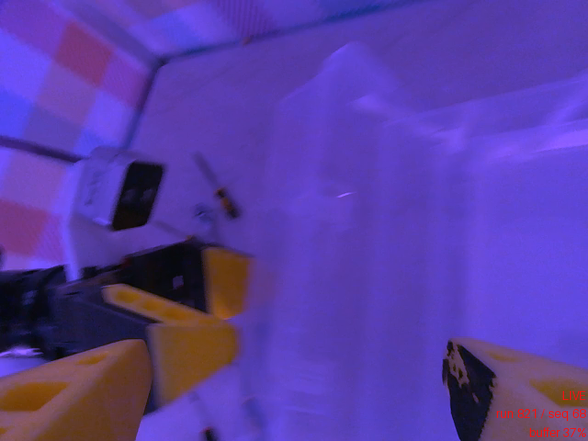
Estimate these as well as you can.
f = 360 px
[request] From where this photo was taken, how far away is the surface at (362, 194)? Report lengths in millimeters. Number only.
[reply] 406
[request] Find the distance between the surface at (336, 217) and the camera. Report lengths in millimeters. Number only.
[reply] 416
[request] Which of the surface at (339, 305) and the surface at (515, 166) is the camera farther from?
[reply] surface at (339, 305)
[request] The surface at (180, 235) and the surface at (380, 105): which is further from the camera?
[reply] surface at (180, 235)
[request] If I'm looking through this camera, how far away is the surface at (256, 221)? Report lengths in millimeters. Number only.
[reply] 479
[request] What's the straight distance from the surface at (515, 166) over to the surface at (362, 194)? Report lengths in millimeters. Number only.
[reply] 149
